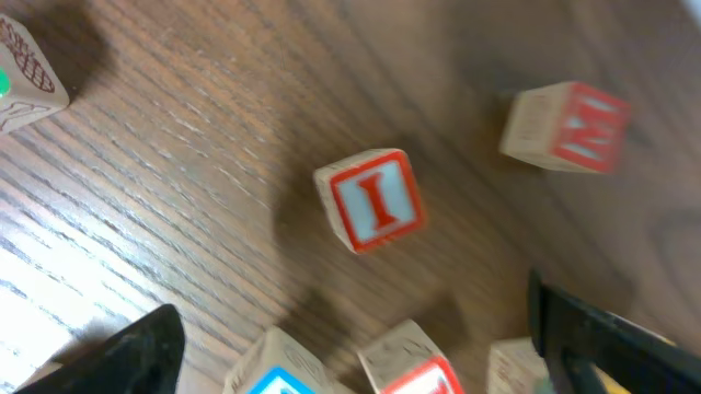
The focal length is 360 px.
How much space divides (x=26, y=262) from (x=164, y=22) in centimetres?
10.1

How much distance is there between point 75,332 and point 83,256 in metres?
0.030

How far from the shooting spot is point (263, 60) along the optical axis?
138 millimetres

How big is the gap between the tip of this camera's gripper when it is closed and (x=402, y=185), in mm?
53

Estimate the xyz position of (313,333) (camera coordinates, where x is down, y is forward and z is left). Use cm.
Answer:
(6.1, 15.7, 1.5)

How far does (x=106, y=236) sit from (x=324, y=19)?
119 mm

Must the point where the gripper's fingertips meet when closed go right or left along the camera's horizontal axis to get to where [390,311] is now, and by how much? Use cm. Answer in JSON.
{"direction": "right", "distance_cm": 2.0}

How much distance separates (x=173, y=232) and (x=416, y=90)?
4.56 inches

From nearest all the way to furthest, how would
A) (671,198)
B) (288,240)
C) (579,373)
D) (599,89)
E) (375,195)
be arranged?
(579,373)
(375,195)
(288,240)
(599,89)
(671,198)

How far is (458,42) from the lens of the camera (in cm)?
15.5

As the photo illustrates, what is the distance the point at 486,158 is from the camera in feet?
0.541

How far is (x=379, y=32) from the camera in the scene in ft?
0.481

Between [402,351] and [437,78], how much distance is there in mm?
118

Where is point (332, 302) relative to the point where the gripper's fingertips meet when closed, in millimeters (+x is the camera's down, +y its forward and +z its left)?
(13, 62, 6)

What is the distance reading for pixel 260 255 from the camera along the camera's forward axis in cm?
14.7

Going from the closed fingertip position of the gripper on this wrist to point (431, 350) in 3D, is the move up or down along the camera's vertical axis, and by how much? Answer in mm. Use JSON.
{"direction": "down", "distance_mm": 28}

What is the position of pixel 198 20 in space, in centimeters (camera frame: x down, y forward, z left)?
(-6.5, 13.1, 5.5)

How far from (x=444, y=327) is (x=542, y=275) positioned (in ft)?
0.192

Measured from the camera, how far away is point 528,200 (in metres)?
0.173

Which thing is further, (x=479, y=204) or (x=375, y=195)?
(x=479, y=204)

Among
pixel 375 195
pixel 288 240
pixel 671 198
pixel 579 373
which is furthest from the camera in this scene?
pixel 671 198

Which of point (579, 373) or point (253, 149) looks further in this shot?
point (253, 149)

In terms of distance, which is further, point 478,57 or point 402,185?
point 478,57

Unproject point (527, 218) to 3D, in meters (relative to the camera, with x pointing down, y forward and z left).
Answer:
(0.011, 0.174, -0.089)

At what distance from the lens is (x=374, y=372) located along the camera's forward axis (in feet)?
0.480

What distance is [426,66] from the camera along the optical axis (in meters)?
0.153

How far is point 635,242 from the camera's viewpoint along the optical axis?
192mm
